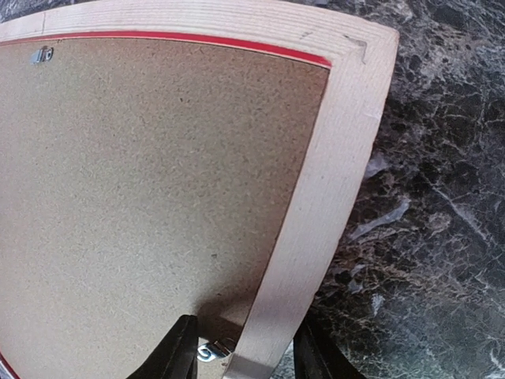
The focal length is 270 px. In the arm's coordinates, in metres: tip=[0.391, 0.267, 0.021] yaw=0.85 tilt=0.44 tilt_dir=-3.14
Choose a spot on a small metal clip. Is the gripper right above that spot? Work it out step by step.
Small metal clip: at (218, 350)
Going straight down, the gripper lands at: (246, 327)
Gap right in the picture ≈ -0.011 m
Gap up in the picture ≈ -0.012 m
Picture right, in the arm's axes = (cos(yaw), sin(yaw)) = (cos(0.85), sin(0.85)) = (0.660, 0.751)
Picture up, in the arm's axes = (-sin(yaw), cos(yaw)) = (-0.751, 0.660)
Move = gap right × picture right + gap up × picture up = -0.011 × (0.660, 0.751) + (-0.012) × (-0.751, 0.660) = (0.002, -0.016) m
New position = tip + move = (0.391, 0.267) + (0.002, -0.016) = (0.393, 0.251) m
Distance to move = √(0.002² + (-0.016)²) = 0.016 m
Lined up (within 0.02 m)? 0.016 < 0.02, so yes
